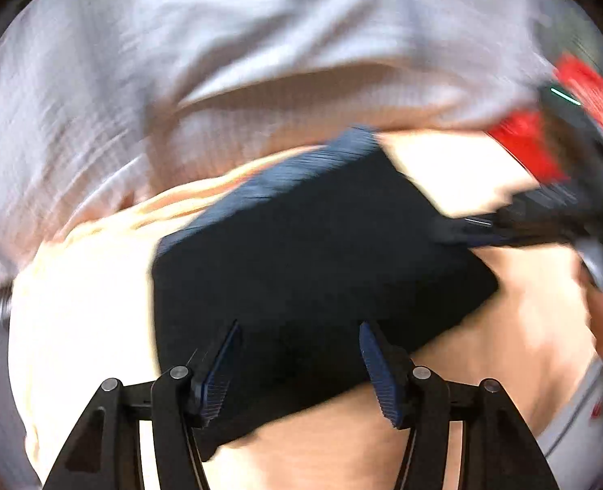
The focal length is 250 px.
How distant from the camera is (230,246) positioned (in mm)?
240

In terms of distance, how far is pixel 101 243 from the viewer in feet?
0.921

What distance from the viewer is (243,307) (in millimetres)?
212

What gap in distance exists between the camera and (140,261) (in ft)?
0.913

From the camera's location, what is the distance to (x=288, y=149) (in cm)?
33.5

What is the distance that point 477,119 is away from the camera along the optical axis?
1.107ft

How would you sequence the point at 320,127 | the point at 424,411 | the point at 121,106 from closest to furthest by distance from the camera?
the point at 424,411, the point at 121,106, the point at 320,127

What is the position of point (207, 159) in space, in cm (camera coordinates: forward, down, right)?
(30.4, -11.5, -12.5)

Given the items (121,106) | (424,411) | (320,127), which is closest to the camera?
(424,411)

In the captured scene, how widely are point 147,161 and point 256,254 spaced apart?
203mm

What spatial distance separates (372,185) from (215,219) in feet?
0.574

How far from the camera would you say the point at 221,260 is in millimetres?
233

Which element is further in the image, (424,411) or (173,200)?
(173,200)

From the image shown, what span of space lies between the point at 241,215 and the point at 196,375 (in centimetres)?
20.1

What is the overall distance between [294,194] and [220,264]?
0.106 m

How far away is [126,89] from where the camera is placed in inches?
8.00

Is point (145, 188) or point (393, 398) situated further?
point (145, 188)

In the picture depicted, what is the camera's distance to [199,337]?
0.652 feet

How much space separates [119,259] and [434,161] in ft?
1.544

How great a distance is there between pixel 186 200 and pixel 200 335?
0.184 meters

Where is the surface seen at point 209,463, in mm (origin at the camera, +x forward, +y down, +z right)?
(149, 194, -84)

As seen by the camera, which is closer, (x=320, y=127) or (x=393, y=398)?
(x=393, y=398)

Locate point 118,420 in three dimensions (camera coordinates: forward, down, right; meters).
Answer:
(0.045, 0.051, -0.054)
